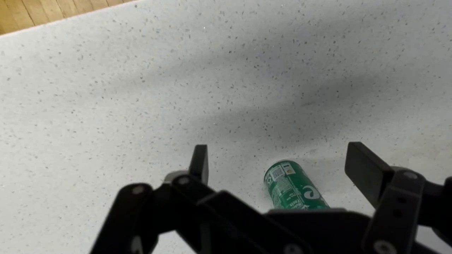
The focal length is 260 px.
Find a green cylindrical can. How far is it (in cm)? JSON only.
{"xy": [294, 192], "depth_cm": 29.1}
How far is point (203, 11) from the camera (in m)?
0.266
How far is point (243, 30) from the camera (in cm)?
27.9
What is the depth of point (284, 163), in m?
0.343
